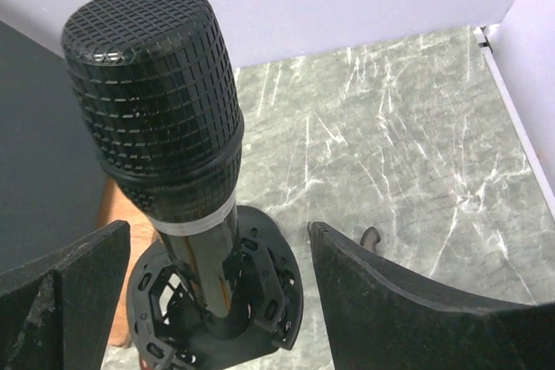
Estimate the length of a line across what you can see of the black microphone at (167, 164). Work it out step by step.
Real size ≈ 3.6 cm
Opposite edges: (115, 180), (240, 144)
Size in pixels = √((240 - 115)² + (180 - 144)²) = 130 px
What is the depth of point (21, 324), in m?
0.073
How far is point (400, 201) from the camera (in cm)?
42.2
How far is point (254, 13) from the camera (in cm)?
44.2
